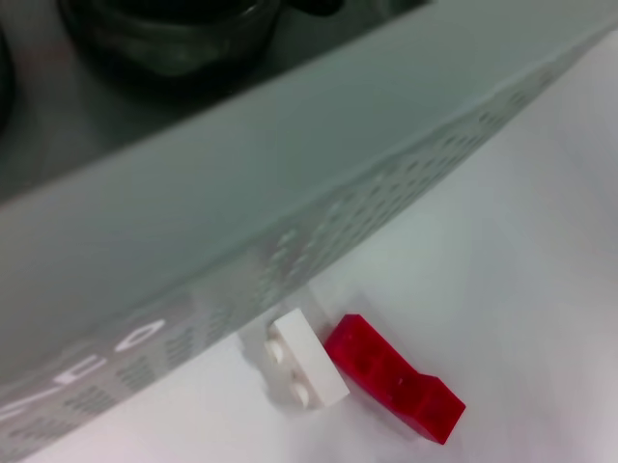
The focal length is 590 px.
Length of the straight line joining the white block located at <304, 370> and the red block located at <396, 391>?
1.3in
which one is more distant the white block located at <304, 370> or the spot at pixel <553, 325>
the spot at pixel <553, 325>
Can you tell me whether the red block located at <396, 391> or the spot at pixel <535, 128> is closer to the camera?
the red block located at <396, 391>
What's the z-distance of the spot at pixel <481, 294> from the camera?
8.4in
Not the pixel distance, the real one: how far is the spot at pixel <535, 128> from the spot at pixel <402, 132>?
8.5in
